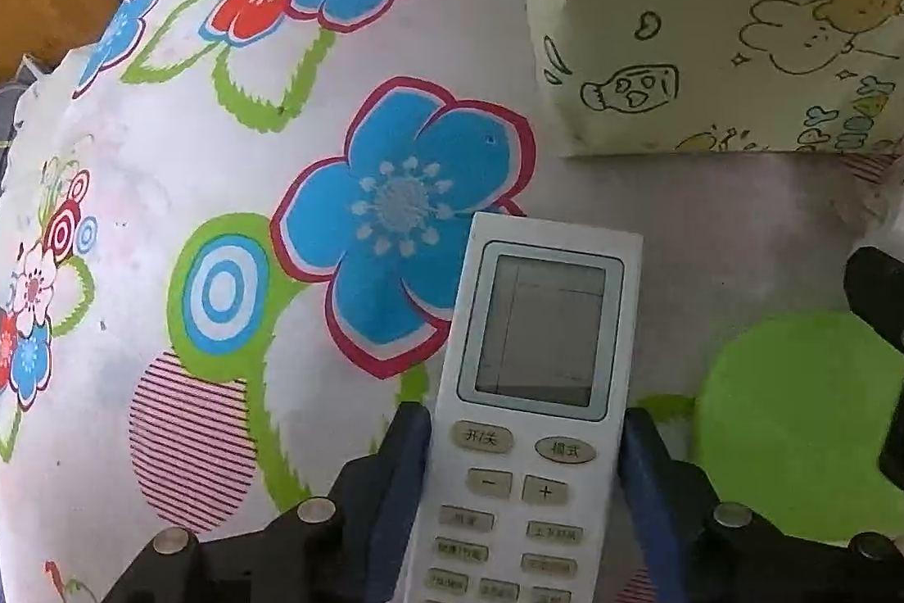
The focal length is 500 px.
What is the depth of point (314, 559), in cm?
6.6
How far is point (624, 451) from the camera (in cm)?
10.9
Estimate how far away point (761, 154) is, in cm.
14.8
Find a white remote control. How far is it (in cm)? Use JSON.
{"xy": [537, 357], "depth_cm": 11.5}
